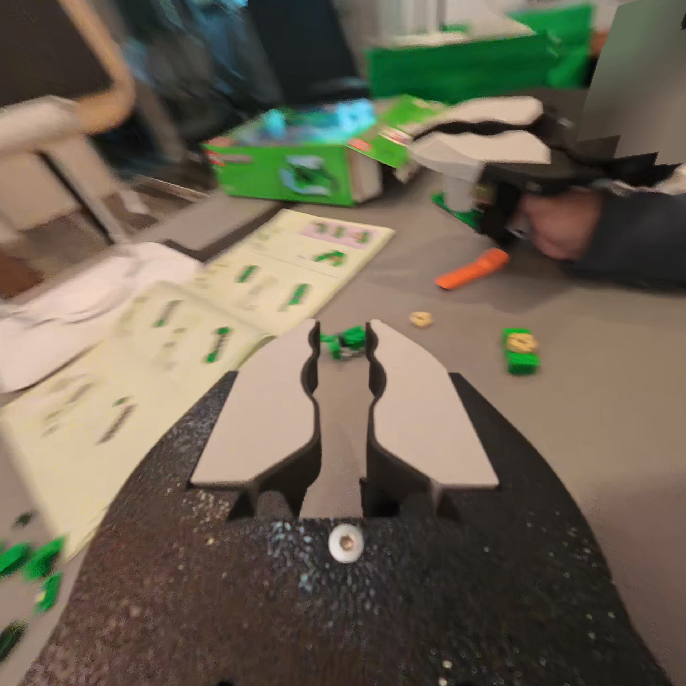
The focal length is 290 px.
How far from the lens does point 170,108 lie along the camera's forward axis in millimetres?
2683

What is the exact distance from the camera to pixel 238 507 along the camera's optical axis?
6.0 centimetres

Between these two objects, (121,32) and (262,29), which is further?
(121,32)

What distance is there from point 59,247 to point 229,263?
2840 mm

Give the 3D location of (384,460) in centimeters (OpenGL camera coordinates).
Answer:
(1.0, -2.9, -7.0)

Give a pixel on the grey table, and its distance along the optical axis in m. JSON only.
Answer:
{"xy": [565, 429], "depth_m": 0.175}

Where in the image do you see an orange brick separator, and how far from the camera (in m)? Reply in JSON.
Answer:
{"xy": [473, 268], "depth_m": 0.278}

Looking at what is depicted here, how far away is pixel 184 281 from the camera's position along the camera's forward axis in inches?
13.67

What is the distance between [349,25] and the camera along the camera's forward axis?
3157mm

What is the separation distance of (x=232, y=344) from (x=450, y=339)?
0.177 metres

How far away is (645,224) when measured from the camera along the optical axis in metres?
0.208

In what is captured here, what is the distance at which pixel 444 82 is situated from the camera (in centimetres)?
44.0

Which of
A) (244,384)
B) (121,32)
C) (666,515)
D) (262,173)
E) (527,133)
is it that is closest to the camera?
(244,384)

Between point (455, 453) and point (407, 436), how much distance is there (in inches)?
0.45

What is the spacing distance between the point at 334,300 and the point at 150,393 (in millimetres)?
180

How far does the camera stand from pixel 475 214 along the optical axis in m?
0.323

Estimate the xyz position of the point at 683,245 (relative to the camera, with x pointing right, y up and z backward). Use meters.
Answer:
(0.241, 0.069, -0.203)

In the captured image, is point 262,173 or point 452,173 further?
point 262,173

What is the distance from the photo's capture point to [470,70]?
41.1cm
